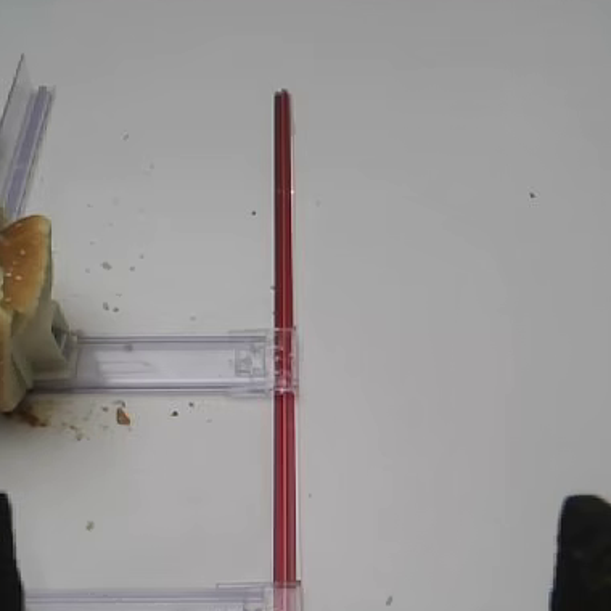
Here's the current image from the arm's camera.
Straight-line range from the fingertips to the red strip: 23.3 centimeters.
